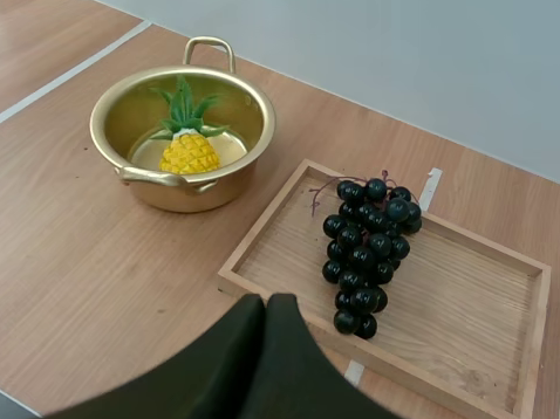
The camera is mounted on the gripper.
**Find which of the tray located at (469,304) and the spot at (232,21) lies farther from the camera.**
The spot at (232,21).

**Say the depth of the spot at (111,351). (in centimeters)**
36.1 cm.

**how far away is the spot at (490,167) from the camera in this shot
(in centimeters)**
51.3 cm.

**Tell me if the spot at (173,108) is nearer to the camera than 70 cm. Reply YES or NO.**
YES.

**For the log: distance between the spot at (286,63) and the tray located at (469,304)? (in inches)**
14.7 in.

